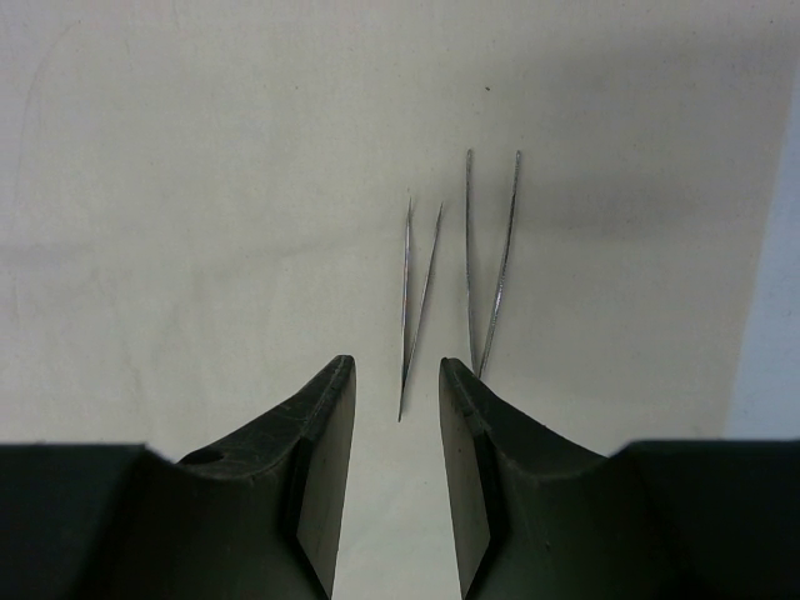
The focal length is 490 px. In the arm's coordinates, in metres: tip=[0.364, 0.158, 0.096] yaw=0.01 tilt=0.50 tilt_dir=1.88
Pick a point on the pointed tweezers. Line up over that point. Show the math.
Pointed tweezers: at (406, 263)
Where the gripper would land: (420, 265)
Offset right in the image ≈ -0.006 m
Offset up in the image ≈ 0.001 m
Image right, in the arm's axes = (cos(yaw), sin(yaw)) = (cos(0.01), sin(0.01)) = (1.000, 0.010)
Image up, in the arm's axes = (-sin(yaw), cos(yaw)) = (-0.010, 1.000)
Move = offset right × image right + offset up × image up = -0.006 × (1.000, 0.010) + 0.001 × (-0.010, 1.000) = (-0.006, 0.001) m
Target = tip + move = (0.364, 0.158) + (-0.006, 0.001) = (0.358, 0.159) m
Distance to move = √((-0.006)² + 0.001²) = 0.006 m
Lined up before moving (within 0.02 m)? 0.006 < 0.02, so yes
